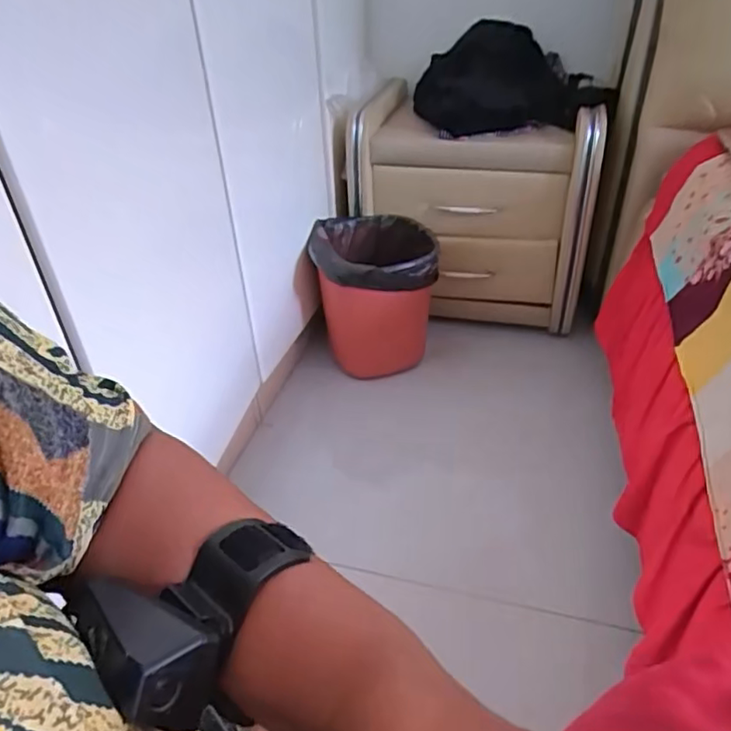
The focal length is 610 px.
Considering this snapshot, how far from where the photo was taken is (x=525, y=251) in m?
1.402

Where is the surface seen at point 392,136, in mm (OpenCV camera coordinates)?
(65, -556, 1473)

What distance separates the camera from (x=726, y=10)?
90.6 cm

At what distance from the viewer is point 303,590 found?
0.764ft

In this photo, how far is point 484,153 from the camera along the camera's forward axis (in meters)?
1.359

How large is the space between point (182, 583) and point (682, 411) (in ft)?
2.172

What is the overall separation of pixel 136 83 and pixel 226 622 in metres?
1.032

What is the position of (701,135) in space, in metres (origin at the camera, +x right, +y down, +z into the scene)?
(0.588, -0.403, 1.064)

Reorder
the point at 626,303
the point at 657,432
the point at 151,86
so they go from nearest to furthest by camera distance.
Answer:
the point at 657,432 → the point at 151,86 → the point at 626,303

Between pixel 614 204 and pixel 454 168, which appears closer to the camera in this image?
pixel 614 204

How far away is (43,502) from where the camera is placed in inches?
8.88

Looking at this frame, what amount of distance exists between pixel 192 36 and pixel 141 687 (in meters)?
0.873

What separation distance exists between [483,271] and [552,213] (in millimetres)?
212

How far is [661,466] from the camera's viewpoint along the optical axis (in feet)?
2.379

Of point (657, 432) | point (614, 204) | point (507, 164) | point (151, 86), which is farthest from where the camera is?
point (507, 164)

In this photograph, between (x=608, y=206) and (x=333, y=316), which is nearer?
(x=608, y=206)

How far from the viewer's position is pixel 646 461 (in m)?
0.785

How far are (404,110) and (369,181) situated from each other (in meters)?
0.379

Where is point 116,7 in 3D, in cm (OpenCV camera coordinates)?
(-37.8, -54.4, 92.4)

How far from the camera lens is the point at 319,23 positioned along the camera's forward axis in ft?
4.018

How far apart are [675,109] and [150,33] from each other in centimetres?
89.4

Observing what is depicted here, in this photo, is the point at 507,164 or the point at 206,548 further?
the point at 507,164

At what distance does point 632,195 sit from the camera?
3.986ft
